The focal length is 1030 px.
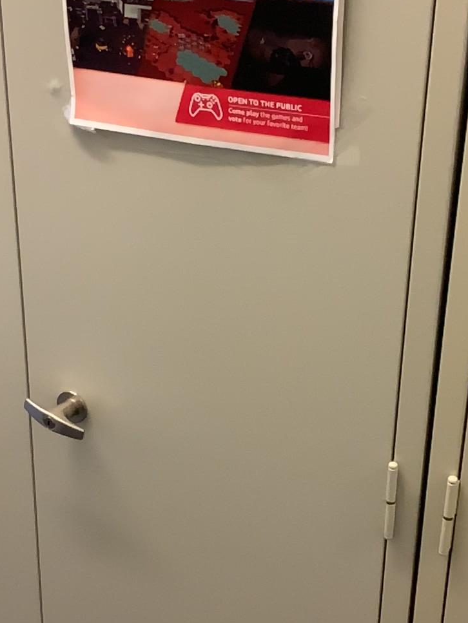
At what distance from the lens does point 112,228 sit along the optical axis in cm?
112

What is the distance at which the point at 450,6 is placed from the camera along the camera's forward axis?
87 cm

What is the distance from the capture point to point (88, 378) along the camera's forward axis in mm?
1216

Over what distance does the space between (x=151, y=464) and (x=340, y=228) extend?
1.30ft

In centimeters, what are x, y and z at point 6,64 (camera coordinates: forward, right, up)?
(111, -24, 27)

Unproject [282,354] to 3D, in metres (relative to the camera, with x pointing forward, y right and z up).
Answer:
(1.07, 0.05, -0.04)

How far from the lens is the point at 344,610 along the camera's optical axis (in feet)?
3.78

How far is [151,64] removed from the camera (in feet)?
3.34

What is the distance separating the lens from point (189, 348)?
3.70 feet

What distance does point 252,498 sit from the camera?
1.16 metres

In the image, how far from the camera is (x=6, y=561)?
1.40 meters

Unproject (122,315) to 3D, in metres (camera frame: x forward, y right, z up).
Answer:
(1.16, -0.12, 0.00)

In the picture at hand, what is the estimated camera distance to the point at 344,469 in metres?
1.09
